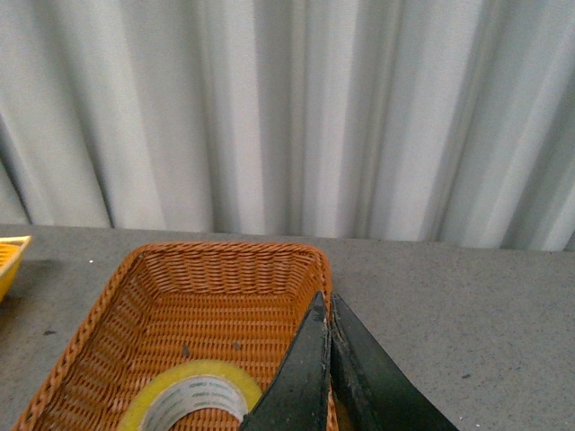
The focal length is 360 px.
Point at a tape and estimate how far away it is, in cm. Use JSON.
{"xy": [194, 400], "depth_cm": 31.6}
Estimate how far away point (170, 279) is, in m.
0.46
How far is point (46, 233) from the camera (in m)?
0.60
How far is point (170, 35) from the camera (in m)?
0.44
